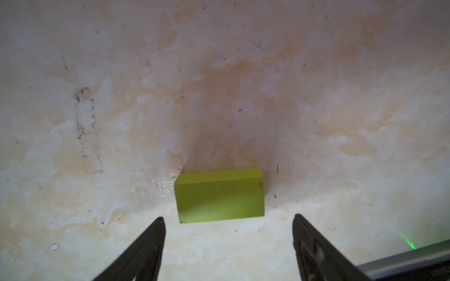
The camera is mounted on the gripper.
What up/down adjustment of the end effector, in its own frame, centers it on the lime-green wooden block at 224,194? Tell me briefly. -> 1.0cm up relative to the gripper axis.
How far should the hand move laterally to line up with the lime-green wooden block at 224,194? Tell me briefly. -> Best guess: 0.2cm left.
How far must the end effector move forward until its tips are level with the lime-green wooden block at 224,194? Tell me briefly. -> 1.6cm along the approach axis.
